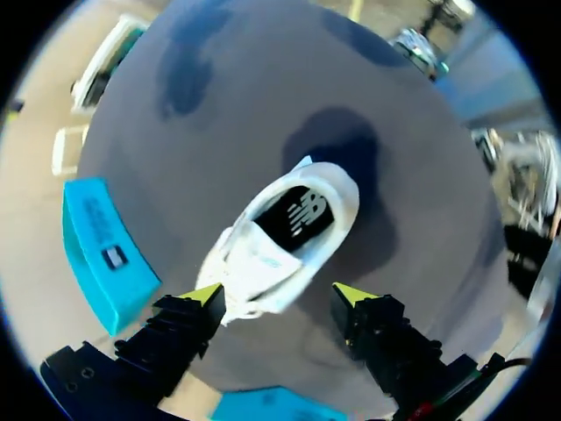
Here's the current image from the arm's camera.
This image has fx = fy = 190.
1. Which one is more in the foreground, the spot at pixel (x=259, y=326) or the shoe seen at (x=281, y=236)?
the shoe seen at (x=281, y=236)
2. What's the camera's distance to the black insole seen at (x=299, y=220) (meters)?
about 0.204 m
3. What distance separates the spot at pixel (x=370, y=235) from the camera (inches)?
about 9.1 in
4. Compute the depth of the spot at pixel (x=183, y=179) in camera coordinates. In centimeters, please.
about 27.6 cm
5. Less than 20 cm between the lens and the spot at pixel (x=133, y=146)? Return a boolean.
false
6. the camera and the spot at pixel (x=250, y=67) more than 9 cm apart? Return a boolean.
true
